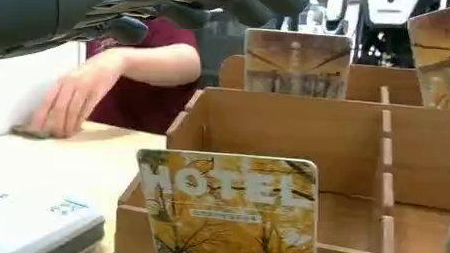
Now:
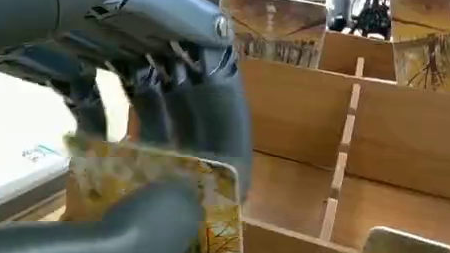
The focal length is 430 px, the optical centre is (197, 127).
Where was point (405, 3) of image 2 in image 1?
[423, 28]
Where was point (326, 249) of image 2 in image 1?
out of view
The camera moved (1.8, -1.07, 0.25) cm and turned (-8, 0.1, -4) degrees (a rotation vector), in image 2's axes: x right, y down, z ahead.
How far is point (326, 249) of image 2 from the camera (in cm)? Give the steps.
In image 1: out of view, so can't triangulate
Depth by eye ≈ 13.5 cm
